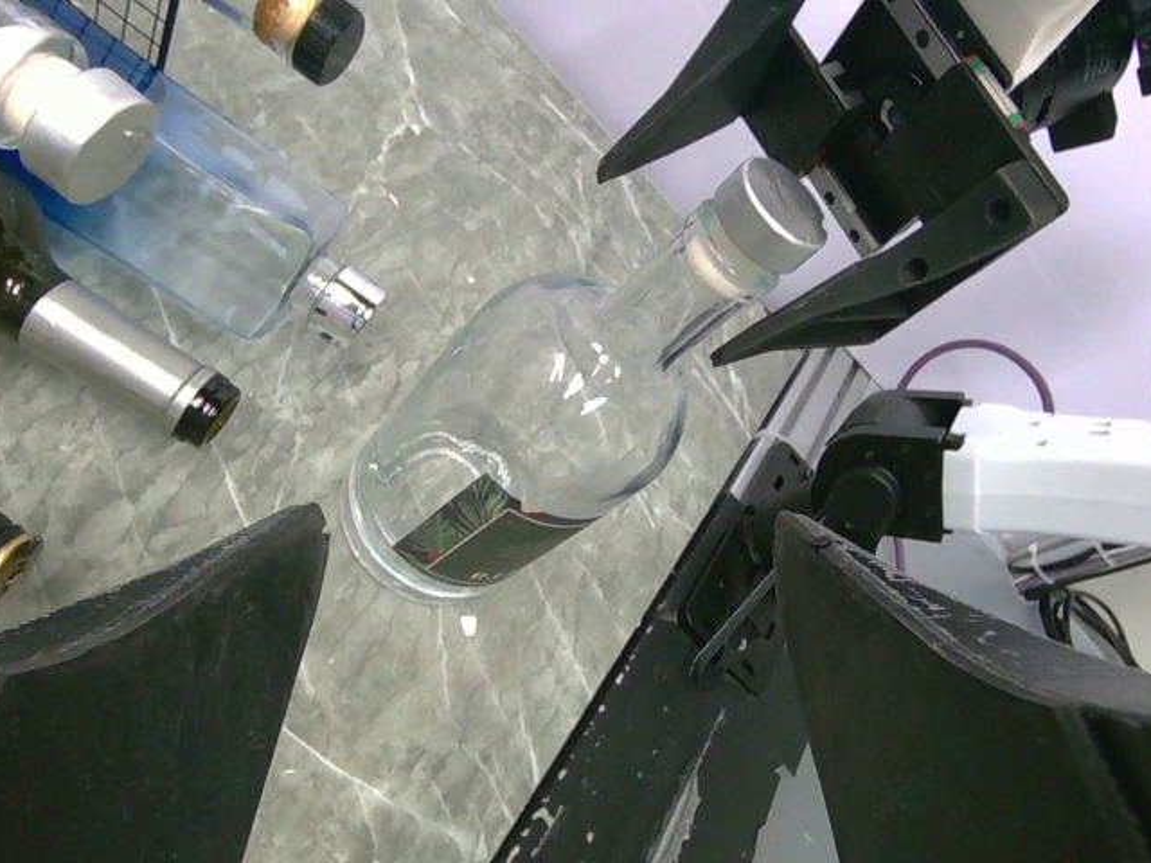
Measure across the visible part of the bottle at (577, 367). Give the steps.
True span ≈ 8.6 cm
Edge pixels: (520, 283), (654, 479)
Span in the image = √((654 − 520)² + (479 − 283)²) = 237 px
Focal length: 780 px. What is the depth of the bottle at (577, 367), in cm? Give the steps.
Depth = focal length × true span ÷ span in the image = 780 × 8.6 ÷ 237 = 28.3 cm
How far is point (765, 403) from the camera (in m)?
0.611
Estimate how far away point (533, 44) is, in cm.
69.4
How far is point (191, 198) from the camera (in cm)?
30.0
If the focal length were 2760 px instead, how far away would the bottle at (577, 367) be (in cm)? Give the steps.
Depth = focal length × true span ÷ span in the image = 2760 × 8.6 ÷ 237 = 100.2 cm
